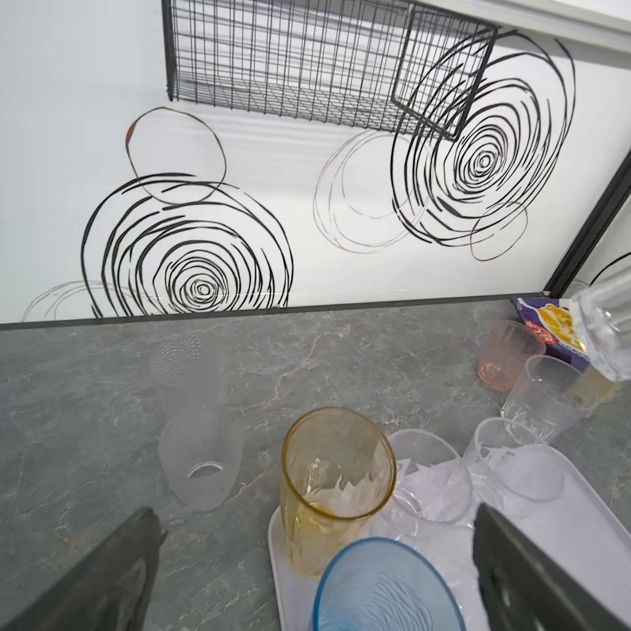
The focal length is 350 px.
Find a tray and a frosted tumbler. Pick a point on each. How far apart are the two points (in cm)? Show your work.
Tray: at (574, 529), depth ≈ 38.9 cm
Frosted tumbler: at (511, 345), depth ≈ 52.0 cm
Offset across the image ≈ 18.1 cm
Depth offset = 52.0 - 38.9 = 13.1 cm
Total distance = √(offset across the image² + depth offset²) = √(18.1² + 13.1²) = 22.3 cm
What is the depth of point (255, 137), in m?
0.481
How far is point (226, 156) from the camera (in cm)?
48.5
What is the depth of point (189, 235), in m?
0.533
